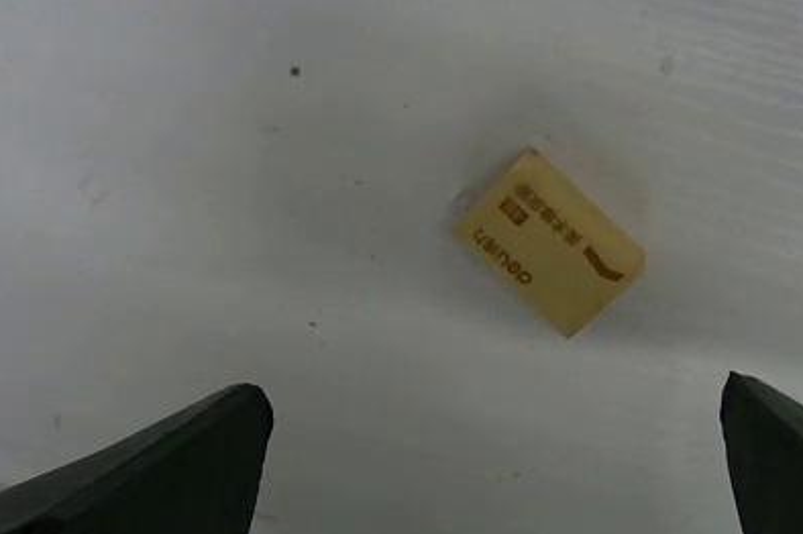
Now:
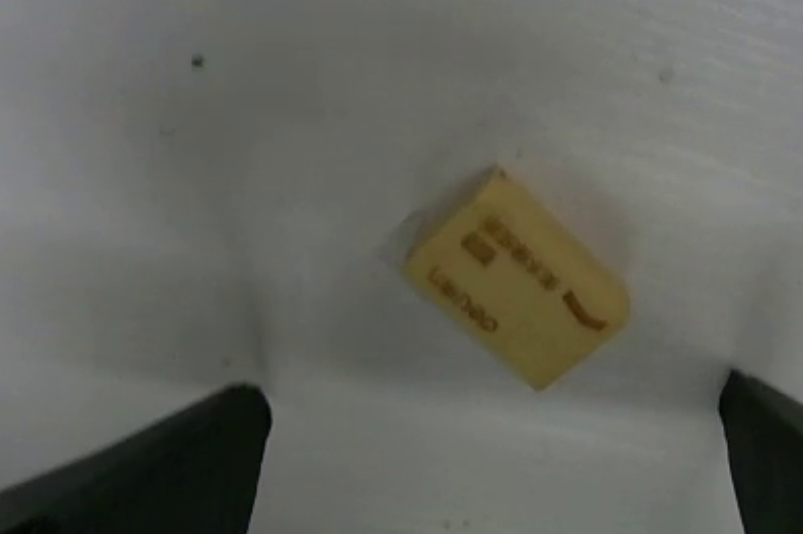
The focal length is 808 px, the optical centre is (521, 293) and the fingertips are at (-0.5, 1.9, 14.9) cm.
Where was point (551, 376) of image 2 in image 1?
[578, 323]
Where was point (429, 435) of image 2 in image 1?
[480, 386]
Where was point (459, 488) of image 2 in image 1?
[507, 438]
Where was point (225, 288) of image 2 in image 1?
[314, 254]
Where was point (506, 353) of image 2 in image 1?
[540, 303]
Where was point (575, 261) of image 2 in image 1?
[595, 222]
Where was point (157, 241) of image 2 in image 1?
[261, 217]
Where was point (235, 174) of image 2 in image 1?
[322, 160]
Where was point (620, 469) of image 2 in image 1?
[647, 418]
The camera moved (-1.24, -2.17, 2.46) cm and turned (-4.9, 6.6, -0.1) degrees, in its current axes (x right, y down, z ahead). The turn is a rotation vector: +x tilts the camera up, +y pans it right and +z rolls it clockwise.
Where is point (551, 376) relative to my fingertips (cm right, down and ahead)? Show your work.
Match in image 1: (578, 323)
Lens distortion: small
Corrected for the turn = (578, 323) rotated by (4.9, -6.6, 0.1) degrees = (485, 254)
Parallax in y = 254 - 376 = -122 px
Pixels from centre = 254 - 293 = -39 px
Depth = (focal length * move down - pixels from centre * move ahead) / parallax = (808 * (-2.17) - (-39) * 2.46) / (-122) = (-1753.36 - (-95.94)) / (-122) = -1657.42 / (-122) = 13.6 cm
Right of the camera = (x - centre x) * depth / focal length = (551 - 521) * 13.6 / 808 = 0.5 cm
Down from the camera = (y - centre y) * depth / focal length = (376 - 293) * 13.6 / 808 = 1.4 cm
From the fingertips = (right, down, depth) - fingertips = (0.5, 1.4, 13.6) - (-0.5, 1.9, 14.9) = (1.0, -0.5, -1.3) cm
If I closed now, would that point be between the fingertips? maybe
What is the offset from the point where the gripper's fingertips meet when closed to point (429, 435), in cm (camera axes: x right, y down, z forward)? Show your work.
Match in image 1: (480, 386)
Lens distortion: small
Corrected for the turn = (480, 386) rotated by (4.9, -6.6, 0.1) degrees = (386, 317)
Parallax in y = 317 - 435 = -118 px
Pixels from centre = 317 - 293 = 24 px
Depth = (focal length * move down - pixels from centre * move ahead) / parallax = (808 * (-2.17) - 24 * 2.46) / (-118) = (-1753.36 - 59.04) / (-118) = -1812.4 / (-118) = 15.4 cm
Right of the camera = (x - centre x) * depth / focal length = (429 - 521) * 15.4 / 808 = -1.8 cm
Down from the camera = (y - centre y) * depth / focal length = (435 - 293) * 15.4 / 808 = 2.7 cm
From the fingertips = (right, down, depth) - fingertips = (-1.8, 2.7, 15.4) - (-0.5, 1.9, 14.9) = (-1.3, 0.8, 0.5) cm
If I closed now, would that point be between the fingertips? yes
